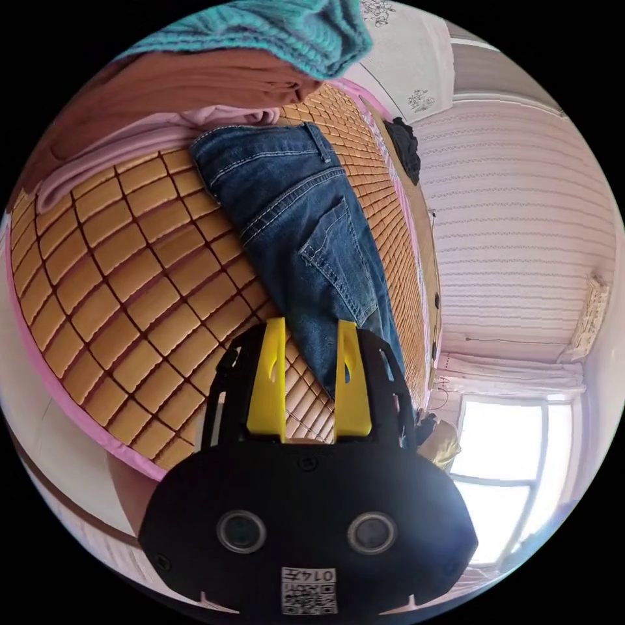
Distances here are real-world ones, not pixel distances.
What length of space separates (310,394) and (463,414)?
11.023 feet

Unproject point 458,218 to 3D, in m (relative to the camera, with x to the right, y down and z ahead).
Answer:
(1.717, -1.218, 1.607)

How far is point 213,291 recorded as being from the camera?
0.189m

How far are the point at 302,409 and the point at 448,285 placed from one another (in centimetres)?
279.3

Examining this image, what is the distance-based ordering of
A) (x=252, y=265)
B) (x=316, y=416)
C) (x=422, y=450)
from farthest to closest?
(x=422, y=450) → (x=316, y=416) → (x=252, y=265)

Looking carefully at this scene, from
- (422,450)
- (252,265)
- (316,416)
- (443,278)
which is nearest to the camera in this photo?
(252,265)

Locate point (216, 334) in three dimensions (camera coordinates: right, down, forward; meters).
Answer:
(-0.114, 0.018, 0.193)

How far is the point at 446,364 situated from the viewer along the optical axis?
261.4 cm

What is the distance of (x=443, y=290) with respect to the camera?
2.294 meters

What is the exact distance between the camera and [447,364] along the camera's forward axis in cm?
261.5

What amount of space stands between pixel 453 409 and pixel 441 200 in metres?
3.012

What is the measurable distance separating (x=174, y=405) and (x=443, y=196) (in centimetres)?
266.4

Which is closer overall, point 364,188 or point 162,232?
point 162,232

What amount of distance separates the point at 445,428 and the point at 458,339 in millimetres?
2284

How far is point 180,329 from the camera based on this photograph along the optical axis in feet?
0.532

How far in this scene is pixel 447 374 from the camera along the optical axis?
2.477 meters

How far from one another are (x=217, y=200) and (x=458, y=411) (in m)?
3.527

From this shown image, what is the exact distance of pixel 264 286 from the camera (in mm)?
238

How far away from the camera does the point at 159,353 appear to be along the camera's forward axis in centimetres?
14.5

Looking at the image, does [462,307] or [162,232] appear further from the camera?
[462,307]

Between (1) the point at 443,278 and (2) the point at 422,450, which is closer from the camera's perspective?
(2) the point at 422,450

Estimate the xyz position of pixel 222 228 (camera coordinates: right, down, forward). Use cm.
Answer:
(-11.2, -11.0, 18.8)

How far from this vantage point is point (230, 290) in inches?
8.03
